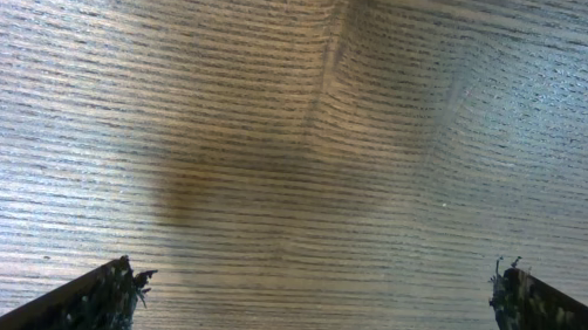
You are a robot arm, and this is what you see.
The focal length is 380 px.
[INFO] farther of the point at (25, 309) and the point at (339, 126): The point at (339, 126)
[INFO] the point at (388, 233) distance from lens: 12.3 cm
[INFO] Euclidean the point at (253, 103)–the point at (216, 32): 1.9 cm
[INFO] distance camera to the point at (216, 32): 8.9 cm
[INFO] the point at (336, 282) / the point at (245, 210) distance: 4.3 cm
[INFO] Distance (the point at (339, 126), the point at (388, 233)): 4.2 cm
